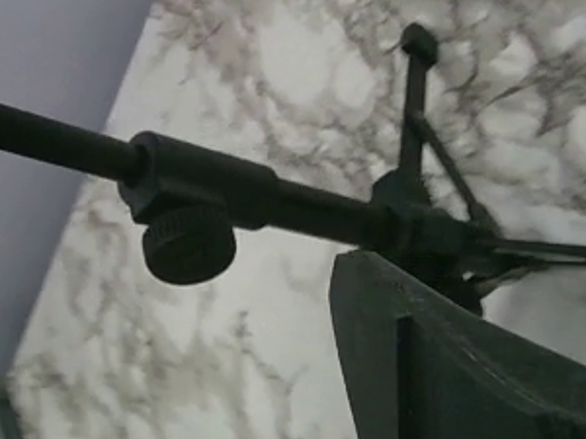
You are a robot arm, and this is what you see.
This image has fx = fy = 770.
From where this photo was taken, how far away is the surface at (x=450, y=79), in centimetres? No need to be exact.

about 33 centimetres

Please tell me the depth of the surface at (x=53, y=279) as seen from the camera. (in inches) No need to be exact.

about 24 inches

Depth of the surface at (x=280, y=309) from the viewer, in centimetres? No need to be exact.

about 38 centimetres

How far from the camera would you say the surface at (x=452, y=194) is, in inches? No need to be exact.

about 12 inches

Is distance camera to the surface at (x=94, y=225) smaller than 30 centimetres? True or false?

false

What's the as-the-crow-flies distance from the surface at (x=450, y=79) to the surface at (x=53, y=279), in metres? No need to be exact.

about 0.39 metres

